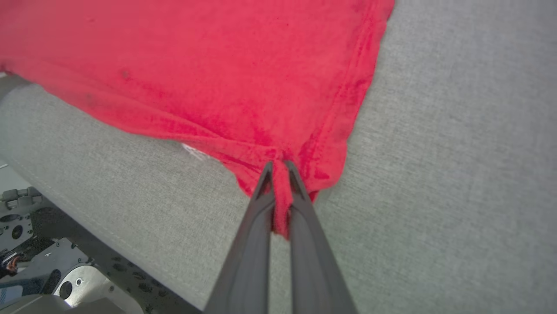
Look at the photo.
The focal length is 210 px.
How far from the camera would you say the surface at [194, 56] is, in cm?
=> 15.7 cm
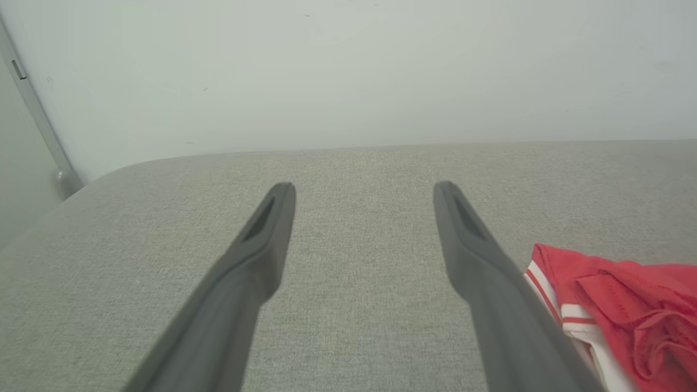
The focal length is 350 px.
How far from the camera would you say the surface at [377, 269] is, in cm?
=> 28.7 cm
